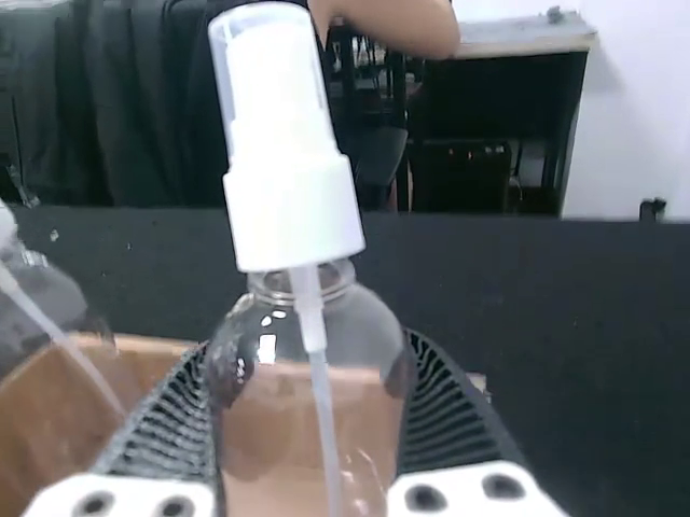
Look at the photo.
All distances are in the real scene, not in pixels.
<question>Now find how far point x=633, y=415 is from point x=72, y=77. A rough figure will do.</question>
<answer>564 mm</answer>
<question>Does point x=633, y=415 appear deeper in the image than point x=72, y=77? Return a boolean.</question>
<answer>false</answer>
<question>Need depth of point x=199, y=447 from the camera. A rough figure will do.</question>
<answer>85 mm</answer>
